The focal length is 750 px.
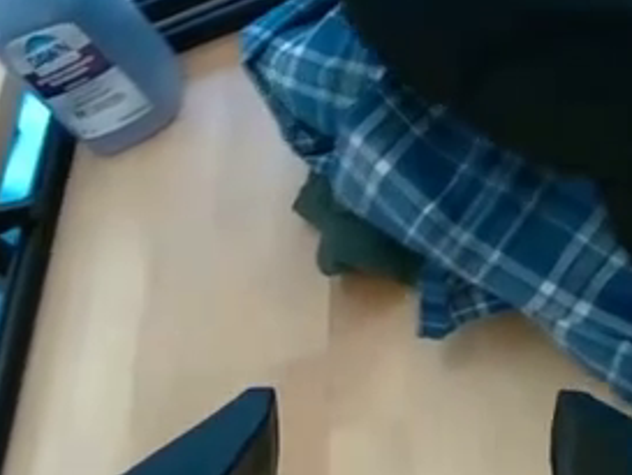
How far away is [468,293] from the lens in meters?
0.374

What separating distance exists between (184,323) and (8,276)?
17.0 centimetres

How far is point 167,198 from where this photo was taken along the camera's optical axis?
564 mm

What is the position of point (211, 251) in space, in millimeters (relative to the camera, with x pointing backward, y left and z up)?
(-514, 71, -10)

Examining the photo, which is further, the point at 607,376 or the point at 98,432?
the point at 98,432

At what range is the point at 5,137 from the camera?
0.684 m

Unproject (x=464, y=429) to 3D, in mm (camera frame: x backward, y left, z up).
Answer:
(-366, -74, -96)

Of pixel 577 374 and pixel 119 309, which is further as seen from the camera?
pixel 119 309

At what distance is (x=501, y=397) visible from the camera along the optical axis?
368mm

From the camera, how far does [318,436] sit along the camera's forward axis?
40.1cm

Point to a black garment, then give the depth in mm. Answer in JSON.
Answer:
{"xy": [563, 45], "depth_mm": 273}

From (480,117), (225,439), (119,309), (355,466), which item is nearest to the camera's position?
(225,439)

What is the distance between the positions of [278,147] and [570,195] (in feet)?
0.815

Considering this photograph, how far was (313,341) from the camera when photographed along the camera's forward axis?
43.6 cm

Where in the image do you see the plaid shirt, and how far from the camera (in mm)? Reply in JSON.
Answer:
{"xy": [482, 230], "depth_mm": 341}

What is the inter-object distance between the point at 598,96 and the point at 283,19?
22.4 centimetres

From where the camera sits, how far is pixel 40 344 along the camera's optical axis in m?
0.537

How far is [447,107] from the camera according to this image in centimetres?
30.7

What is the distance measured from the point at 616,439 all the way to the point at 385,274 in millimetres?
348
